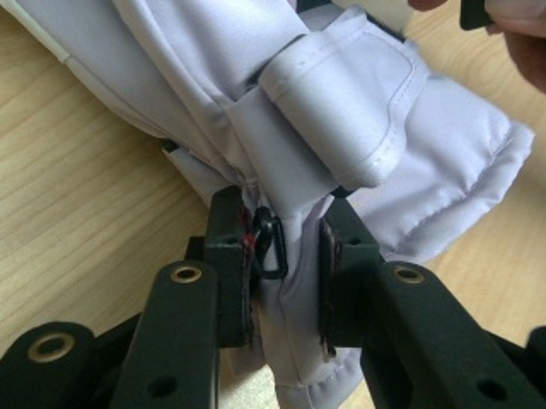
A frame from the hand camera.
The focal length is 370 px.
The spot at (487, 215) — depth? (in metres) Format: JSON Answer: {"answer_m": 0.200}
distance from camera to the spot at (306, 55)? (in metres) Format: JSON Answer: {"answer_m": 0.078}
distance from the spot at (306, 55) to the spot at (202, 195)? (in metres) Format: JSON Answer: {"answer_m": 0.063}
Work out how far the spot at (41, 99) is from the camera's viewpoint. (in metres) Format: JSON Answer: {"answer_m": 0.126}
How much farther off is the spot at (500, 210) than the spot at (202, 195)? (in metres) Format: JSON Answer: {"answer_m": 0.082}
